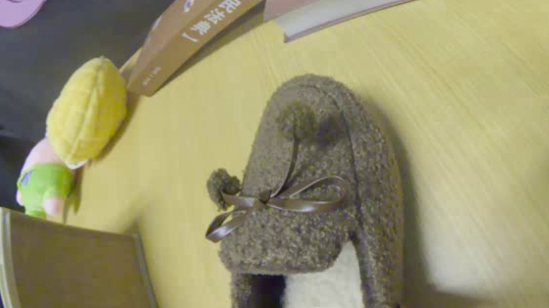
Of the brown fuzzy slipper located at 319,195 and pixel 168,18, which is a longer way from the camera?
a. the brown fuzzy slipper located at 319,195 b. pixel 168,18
b
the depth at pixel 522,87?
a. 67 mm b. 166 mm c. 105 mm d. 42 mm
b
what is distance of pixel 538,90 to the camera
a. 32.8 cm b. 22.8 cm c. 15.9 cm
c
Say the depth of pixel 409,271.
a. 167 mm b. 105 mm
a
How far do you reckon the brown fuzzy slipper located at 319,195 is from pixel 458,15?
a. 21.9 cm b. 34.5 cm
a
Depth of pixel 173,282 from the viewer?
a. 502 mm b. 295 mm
b
